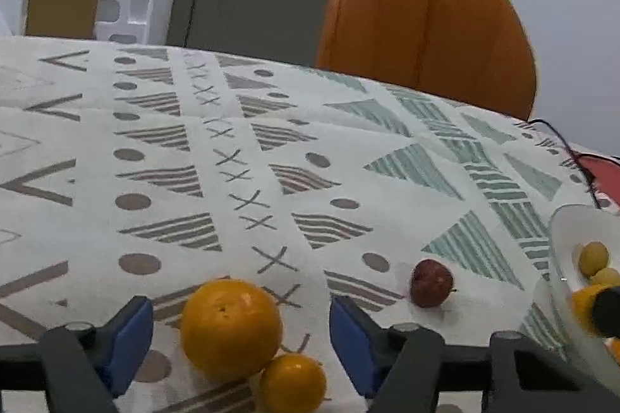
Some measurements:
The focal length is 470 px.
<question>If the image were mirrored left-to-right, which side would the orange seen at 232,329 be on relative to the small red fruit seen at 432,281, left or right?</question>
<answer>right</answer>
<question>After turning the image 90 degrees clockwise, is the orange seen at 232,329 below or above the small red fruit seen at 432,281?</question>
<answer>above</answer>
